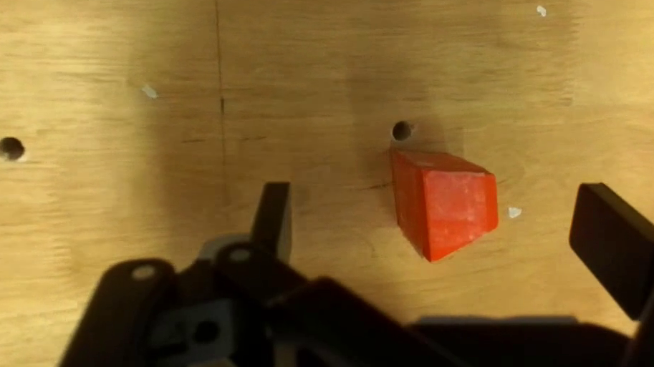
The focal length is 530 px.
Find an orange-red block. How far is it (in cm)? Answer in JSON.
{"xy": [444, 186], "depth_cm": 20.8}
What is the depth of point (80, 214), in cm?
21.3
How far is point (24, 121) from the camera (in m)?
0.200
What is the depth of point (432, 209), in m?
0.209
